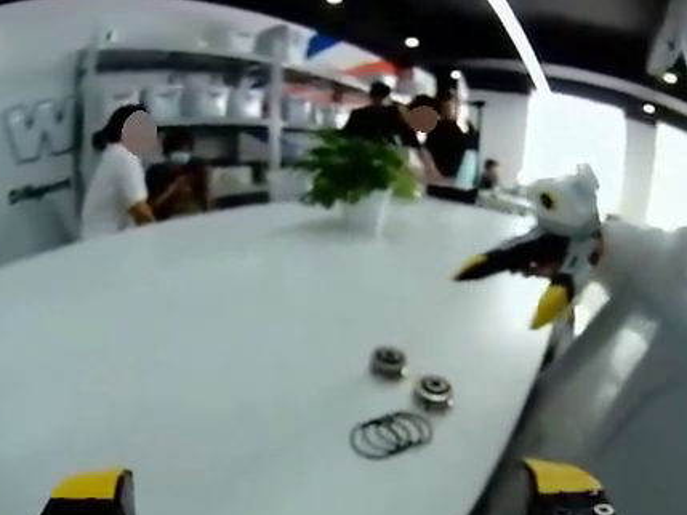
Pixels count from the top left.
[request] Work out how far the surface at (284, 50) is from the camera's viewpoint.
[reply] 2.416 m
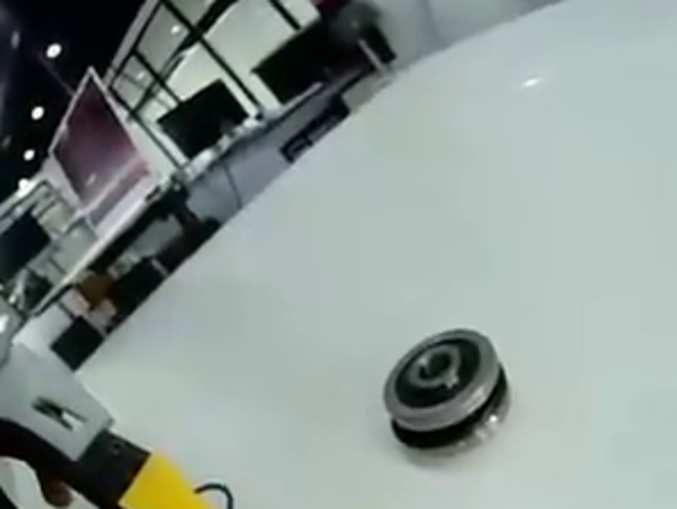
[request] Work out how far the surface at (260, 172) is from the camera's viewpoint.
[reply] 2.224 m
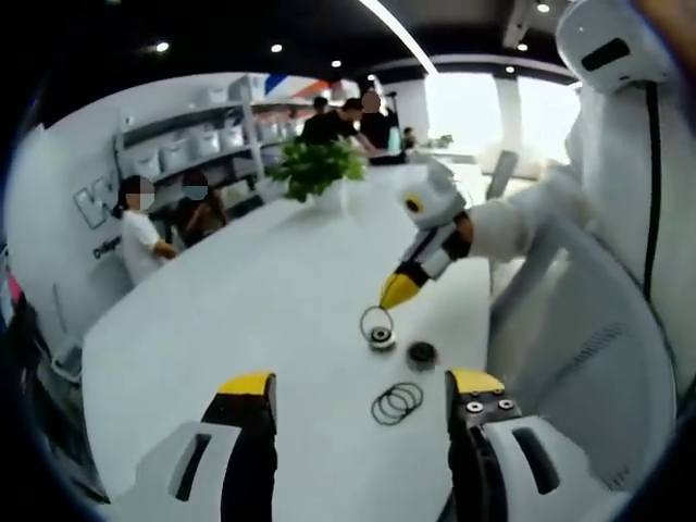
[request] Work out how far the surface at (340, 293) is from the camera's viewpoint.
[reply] 0.450 m
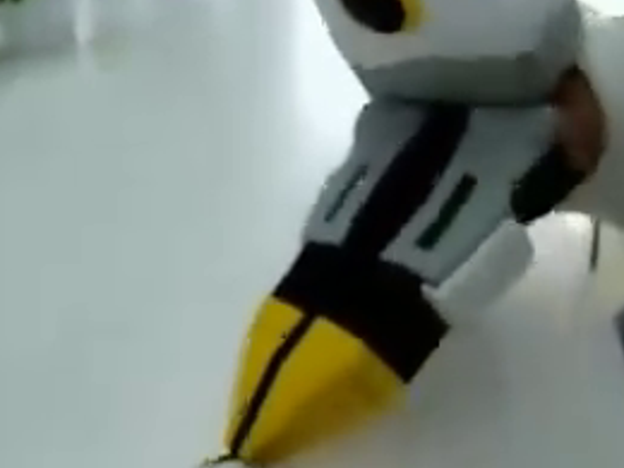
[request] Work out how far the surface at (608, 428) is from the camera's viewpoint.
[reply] 0.169 m
